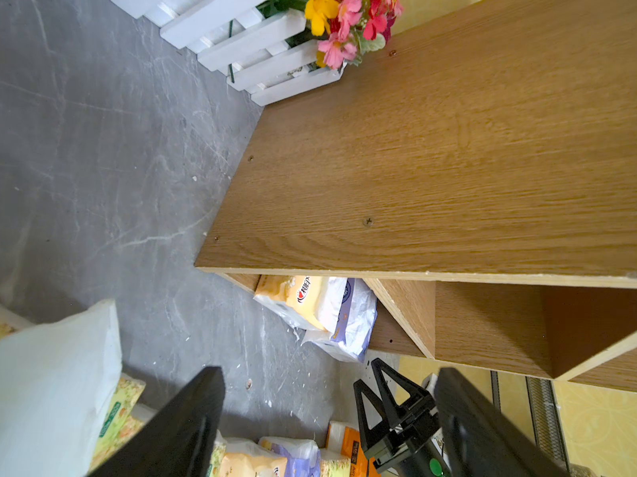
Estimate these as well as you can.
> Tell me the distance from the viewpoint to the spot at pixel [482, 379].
82.5cm.
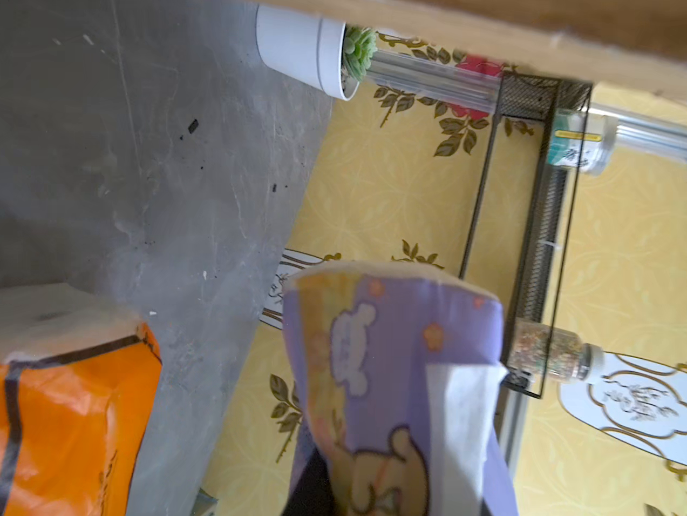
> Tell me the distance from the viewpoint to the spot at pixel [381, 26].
7.8cm.
